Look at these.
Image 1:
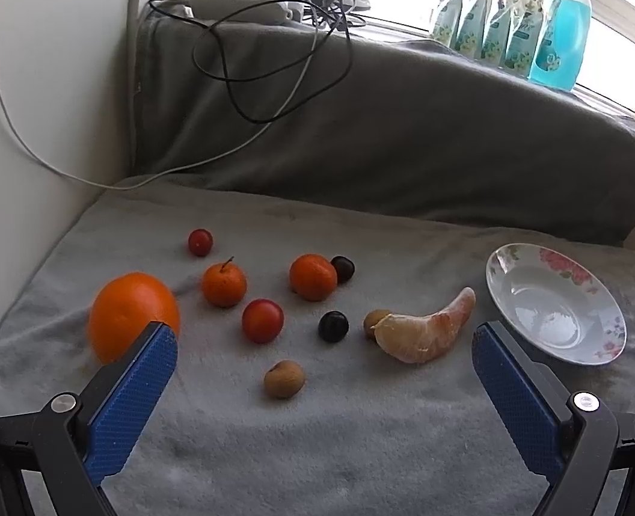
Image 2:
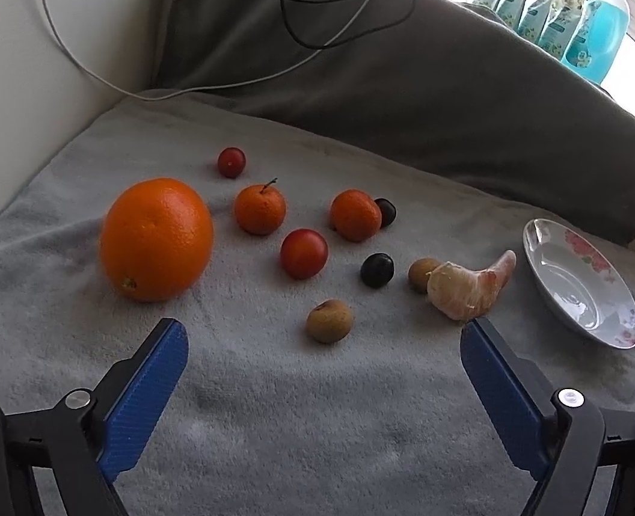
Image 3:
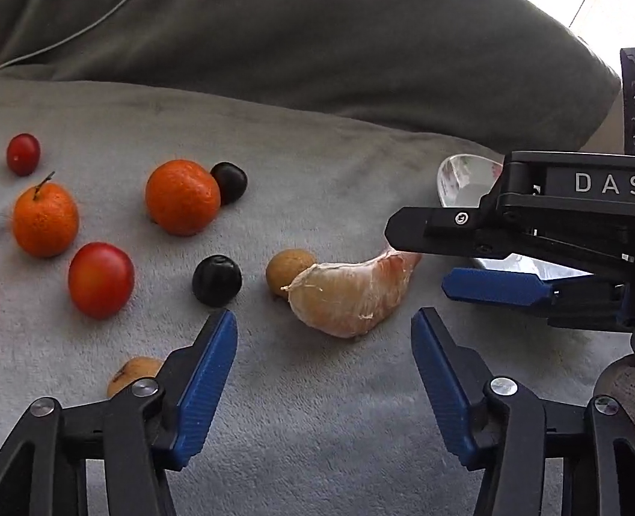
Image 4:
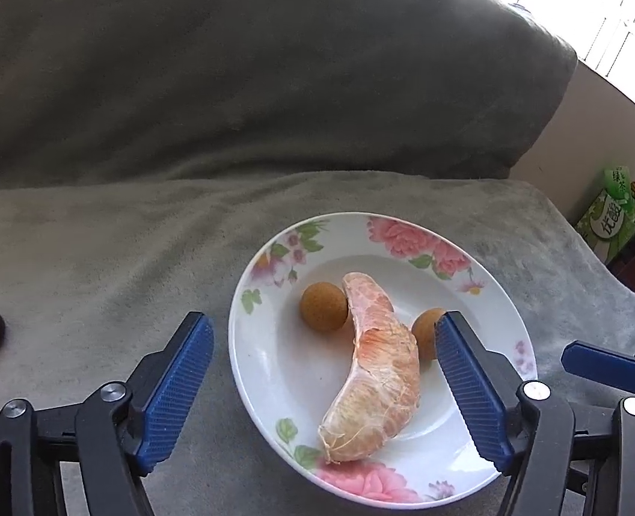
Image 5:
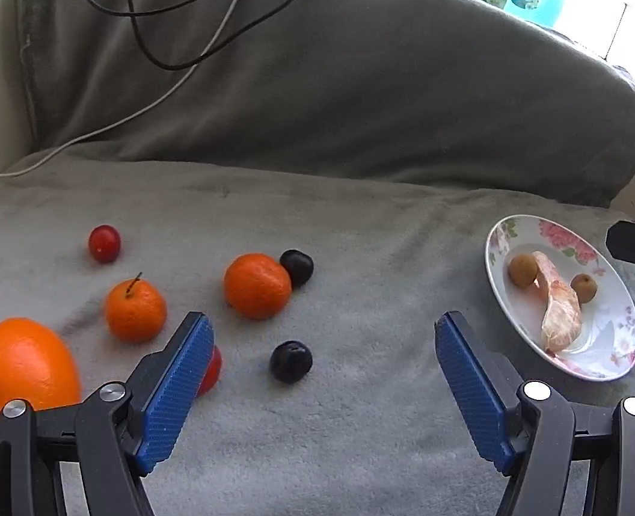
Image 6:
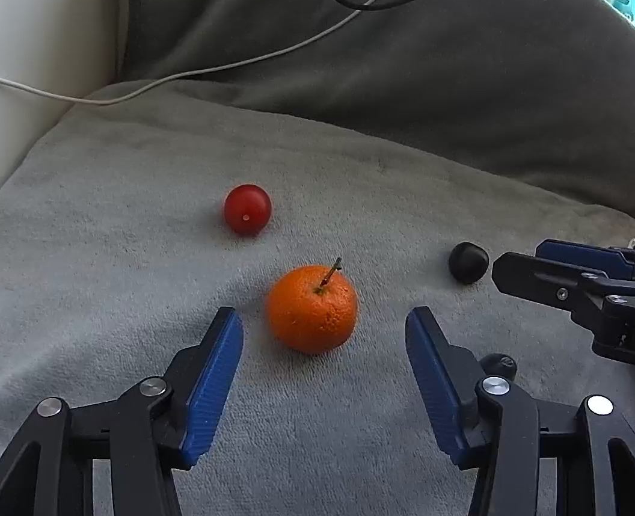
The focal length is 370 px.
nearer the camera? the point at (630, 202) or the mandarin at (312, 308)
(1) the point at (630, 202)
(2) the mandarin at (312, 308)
(2) the mandarin at (312, 308)
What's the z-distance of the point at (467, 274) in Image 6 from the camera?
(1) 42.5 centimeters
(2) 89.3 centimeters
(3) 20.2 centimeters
(3) 20.2 centimeters
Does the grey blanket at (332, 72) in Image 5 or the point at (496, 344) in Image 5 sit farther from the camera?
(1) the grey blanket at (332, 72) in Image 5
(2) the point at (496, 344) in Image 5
(1) the grey blanket at (332, 72) in Image 5
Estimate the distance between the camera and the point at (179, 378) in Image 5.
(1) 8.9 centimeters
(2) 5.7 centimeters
(1) 8.9 centimeters
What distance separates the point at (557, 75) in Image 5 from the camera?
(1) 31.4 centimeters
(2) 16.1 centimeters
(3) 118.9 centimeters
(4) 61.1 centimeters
(1) 31.4 centimeters
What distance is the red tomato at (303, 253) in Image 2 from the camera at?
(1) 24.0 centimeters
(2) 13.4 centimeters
(1) 24.0 centimeters
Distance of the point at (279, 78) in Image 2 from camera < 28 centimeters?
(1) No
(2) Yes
(1) No
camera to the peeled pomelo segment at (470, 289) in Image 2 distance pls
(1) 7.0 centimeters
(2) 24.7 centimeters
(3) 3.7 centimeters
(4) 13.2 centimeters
(2) 24.7 centimeters
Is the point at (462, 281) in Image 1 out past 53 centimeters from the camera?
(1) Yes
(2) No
(2) No
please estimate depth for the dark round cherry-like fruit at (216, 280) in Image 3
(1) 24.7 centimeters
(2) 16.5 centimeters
(2) 16.5 centimeters
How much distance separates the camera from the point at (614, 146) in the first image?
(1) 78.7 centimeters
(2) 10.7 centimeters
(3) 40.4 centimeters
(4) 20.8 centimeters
(3) 40.4 centimeters
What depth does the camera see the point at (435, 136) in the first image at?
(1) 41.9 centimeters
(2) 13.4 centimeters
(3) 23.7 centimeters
(1) 41.9 centimeters
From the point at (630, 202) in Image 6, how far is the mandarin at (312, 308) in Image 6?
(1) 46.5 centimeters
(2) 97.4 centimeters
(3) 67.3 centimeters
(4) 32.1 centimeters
(1) 46.5 centimeters
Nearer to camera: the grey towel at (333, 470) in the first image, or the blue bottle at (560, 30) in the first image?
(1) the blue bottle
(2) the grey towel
(2) the grey towel
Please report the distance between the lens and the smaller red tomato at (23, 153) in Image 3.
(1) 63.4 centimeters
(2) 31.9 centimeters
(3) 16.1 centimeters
(3) 16.1 centimeters
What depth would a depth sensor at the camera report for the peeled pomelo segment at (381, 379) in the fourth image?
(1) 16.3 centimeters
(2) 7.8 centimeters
(1) 16.3 centimeters
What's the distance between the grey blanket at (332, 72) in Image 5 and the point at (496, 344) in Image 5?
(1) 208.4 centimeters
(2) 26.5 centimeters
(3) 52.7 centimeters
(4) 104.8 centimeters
(2) 26.5 centimeters
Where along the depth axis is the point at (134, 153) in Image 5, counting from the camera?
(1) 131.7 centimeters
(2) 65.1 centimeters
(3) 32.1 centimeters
(3) 32.1 centimeters
